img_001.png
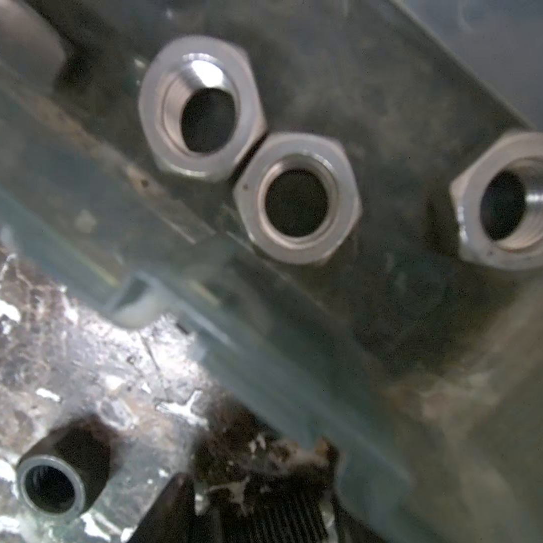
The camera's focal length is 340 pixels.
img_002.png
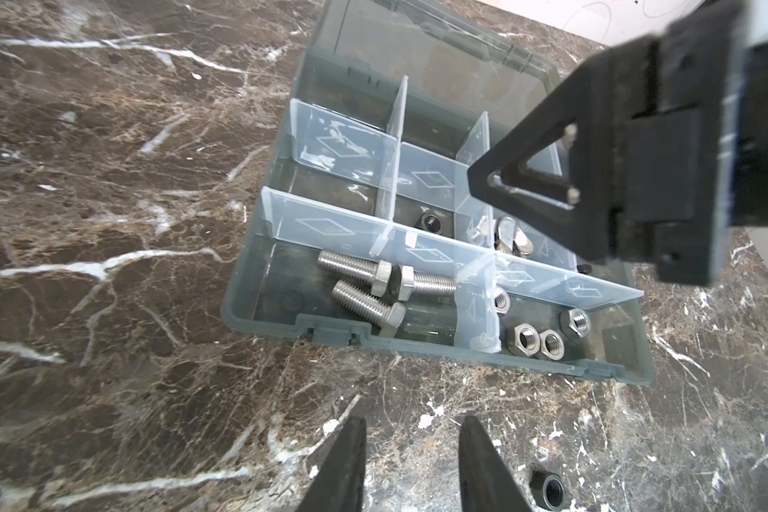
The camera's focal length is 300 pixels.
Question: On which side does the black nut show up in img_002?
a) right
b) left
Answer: a) right

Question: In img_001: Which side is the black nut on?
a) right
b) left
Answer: b) left

